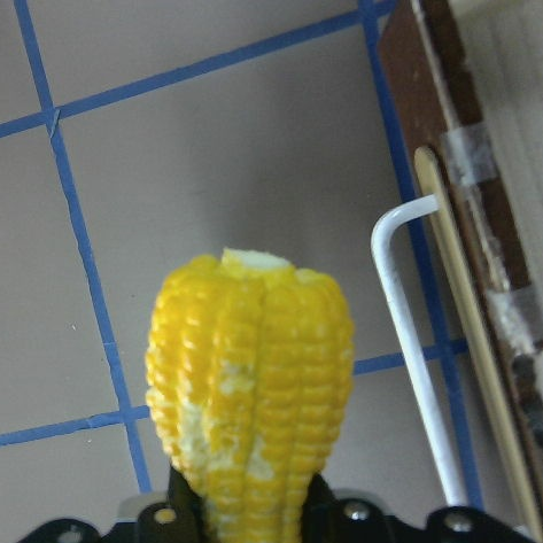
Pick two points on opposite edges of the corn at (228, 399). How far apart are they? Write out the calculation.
Actual size ≈ 4.5 cm
Opposite edges: (147, 394), (344, 407)
Size in pixels = √((344 - 147)² + (407 - 394)²) = 197 px
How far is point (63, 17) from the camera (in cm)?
40.2
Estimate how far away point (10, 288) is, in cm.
42.8
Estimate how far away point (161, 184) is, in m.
0.403
